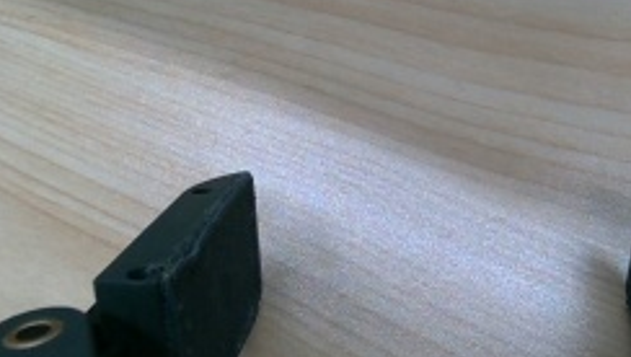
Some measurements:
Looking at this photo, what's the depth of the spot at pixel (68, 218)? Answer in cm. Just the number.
12.0
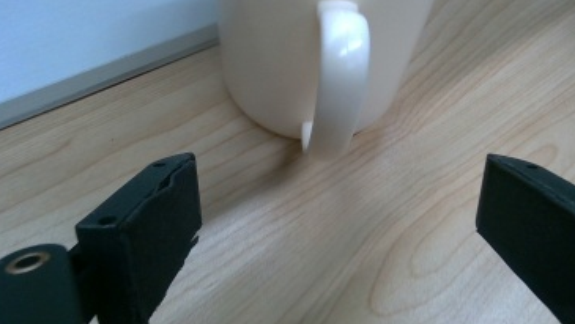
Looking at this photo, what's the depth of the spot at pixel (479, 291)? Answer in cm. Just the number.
12.9
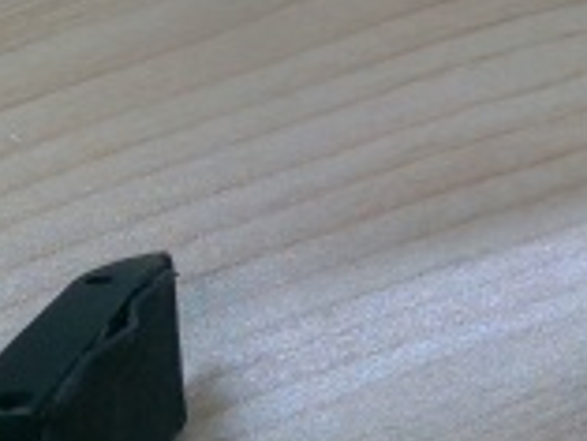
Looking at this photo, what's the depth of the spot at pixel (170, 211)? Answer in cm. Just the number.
12.3
